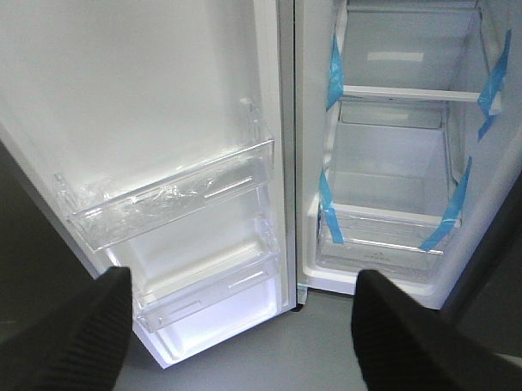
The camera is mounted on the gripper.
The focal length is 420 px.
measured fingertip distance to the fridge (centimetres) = 44
